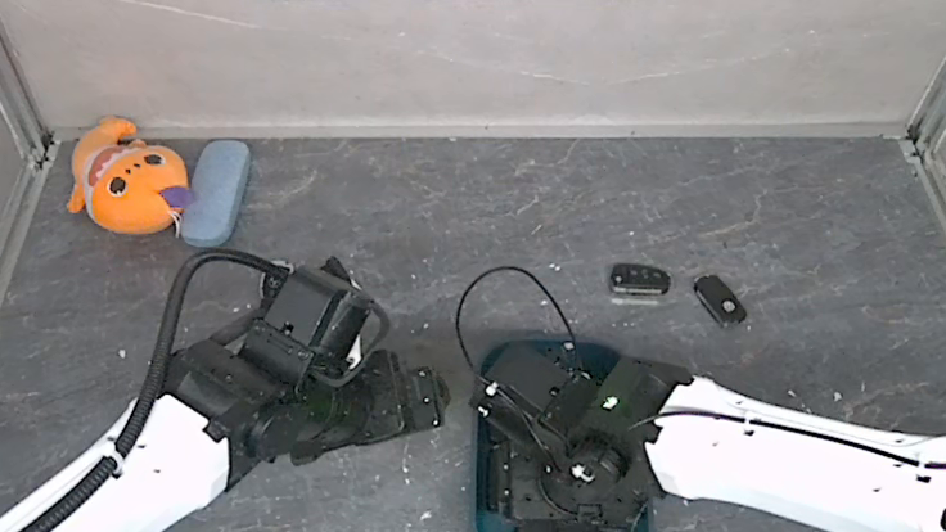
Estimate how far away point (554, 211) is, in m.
1.16
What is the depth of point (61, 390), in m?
1.00
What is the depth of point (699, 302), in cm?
106.1
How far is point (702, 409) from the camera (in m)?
0.58
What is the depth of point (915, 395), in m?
0.99
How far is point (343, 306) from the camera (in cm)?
63.9
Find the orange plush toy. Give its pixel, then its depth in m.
(124, 183), 1.070 m
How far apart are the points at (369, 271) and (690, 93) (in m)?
0.49
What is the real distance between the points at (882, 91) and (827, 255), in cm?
27.7
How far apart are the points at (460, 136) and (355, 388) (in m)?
0.59
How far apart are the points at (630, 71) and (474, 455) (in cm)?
55.9
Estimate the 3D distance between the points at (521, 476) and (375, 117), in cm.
62.1
